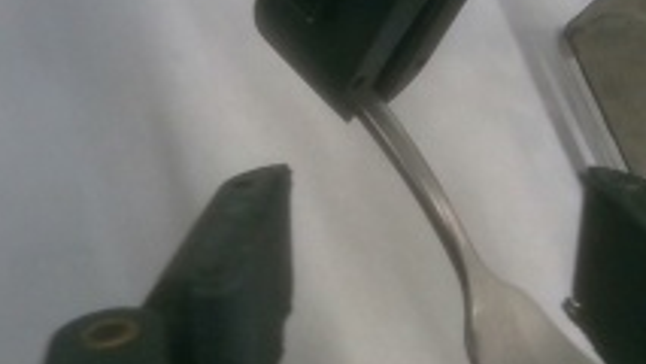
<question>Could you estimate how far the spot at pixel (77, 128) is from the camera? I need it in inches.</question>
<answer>6.2</answer>
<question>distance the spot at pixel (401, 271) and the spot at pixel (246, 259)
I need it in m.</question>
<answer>0.108</answer>
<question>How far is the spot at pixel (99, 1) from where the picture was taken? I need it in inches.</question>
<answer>6.9</answer>
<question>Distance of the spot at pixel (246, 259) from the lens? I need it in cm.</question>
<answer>7.5</answer>
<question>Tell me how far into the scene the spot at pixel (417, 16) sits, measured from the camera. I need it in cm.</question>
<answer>10.7</answer>
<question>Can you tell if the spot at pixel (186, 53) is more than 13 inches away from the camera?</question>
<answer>No.</answer>
